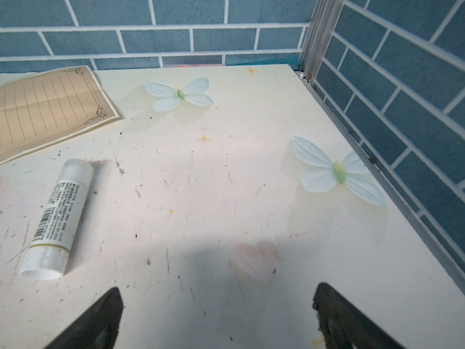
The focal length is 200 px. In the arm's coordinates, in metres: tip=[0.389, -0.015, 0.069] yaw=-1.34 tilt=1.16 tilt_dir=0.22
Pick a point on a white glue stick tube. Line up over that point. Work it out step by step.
White glue stick tube: pixel (43, 264)
Where the gripper would land: (212, 316)
Offset right in the image ≈ -0.116 m
Offset up in the image ≈ 0.025 m
Image right, in the arm's axes = (cos(yaw), sin(yaw)) = (cos(-1.34), sin(-1.34)) = (0.229, -0.973)
Image up, in the arm's axes = (-sin(yaw), cos(yaw)) = (0.973, 0.229)
Move = offset right × image right + offset up × image up = -0.116 × (0.229, -0.973) + 0.025 × (0.973, 0.229) = (-0.002, 0.119) m
Target = tip + move = (0.389, -0.015) + (-0.002, 0.119) = (0.387, 0.104) m
Length of the move = √((-0.002)² + 0.119²) = 0.119 m
Lined up already (within 0.02 m)? 0.119 ≥ 0.02, so no
